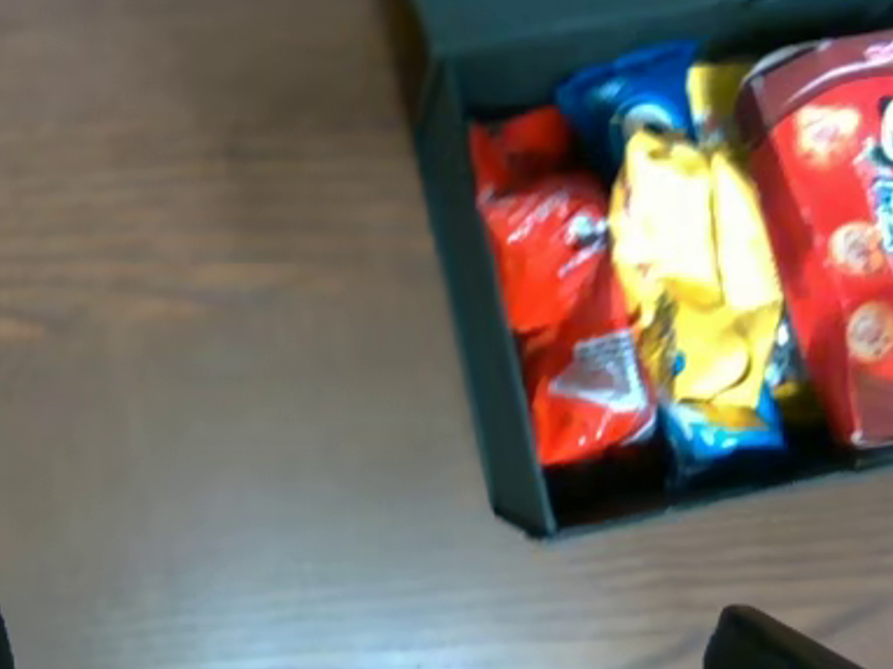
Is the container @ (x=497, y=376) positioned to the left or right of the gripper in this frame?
Right.
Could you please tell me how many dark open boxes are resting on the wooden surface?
One
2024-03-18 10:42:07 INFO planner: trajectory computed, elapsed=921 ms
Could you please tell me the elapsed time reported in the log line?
921 ms
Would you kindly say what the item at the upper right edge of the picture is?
A red carton with round cookie pictures
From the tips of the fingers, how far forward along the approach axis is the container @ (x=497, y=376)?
7.6 inches.
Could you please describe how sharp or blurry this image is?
Blurry, with soft details
